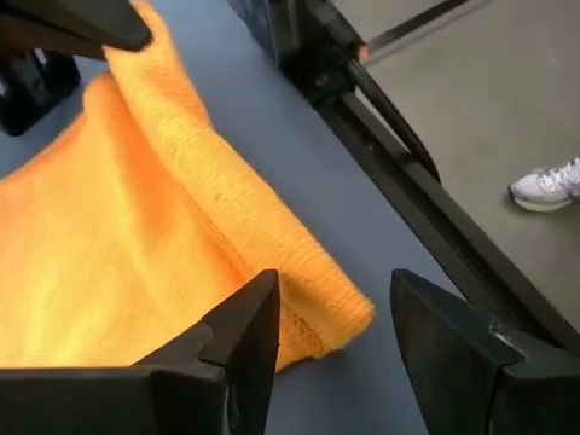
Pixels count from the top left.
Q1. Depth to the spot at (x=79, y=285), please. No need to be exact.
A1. Along the camera's viewing axis, the spot at (x=79, y=285) is 16 centimetres out.

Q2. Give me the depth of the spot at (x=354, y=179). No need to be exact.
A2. Measured from the camera, the spot at (x=354, y=179) is 16 centimetres away.

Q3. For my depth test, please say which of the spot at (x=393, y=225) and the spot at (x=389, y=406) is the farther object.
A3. In this photo, of the spot at (x=393, y=225) and the spot at (x=389, y=406), the more distant one is the spot at (x=393, y=225).

